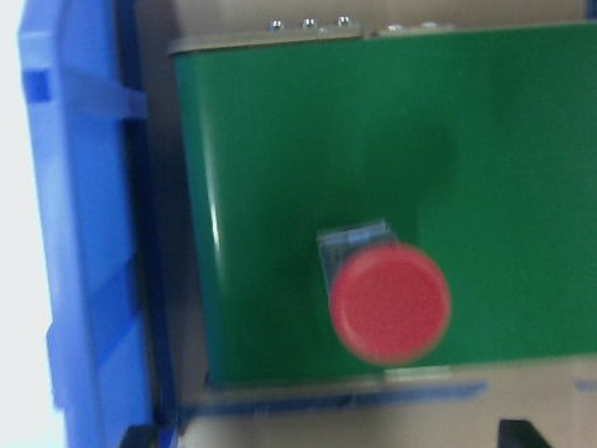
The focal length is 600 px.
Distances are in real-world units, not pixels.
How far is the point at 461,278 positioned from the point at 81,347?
0.16 m

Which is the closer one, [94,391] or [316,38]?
[94,391]

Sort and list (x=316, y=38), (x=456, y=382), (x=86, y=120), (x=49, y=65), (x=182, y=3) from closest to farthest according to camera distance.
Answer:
(x=49, y=65)
(x=86, y=120)
(x=316, y=38)
(x=182, y=3)
(x=456, y=382)

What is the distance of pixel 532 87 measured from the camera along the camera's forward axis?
259 millimetres

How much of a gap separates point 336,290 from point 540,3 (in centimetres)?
21.0

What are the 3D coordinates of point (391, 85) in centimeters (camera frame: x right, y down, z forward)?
(3.9, -5.8, 25.5)

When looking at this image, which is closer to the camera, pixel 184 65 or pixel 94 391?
pixel 94 391

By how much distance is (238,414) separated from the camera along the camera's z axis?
1.147ft

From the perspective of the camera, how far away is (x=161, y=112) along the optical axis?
32.0cm

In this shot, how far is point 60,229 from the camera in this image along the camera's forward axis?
0.616ft

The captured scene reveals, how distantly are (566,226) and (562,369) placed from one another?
12.5 cm

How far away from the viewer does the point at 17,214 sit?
0.29 meters

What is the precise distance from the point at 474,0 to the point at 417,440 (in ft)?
0.82

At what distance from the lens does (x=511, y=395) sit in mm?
356

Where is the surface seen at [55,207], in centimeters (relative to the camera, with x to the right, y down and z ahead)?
(-7.6, -0.5, 18.6)

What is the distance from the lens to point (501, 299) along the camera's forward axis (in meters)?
0.27

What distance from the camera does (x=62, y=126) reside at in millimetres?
183

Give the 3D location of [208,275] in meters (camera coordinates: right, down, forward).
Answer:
(-0.040, 0.023, 0.265)

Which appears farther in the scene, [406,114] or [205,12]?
[205,12]

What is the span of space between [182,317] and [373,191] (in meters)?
0.14

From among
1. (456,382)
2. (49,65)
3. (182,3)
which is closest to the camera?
(49,65)

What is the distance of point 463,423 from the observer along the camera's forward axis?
14.06 inches

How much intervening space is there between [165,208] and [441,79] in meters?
0.16
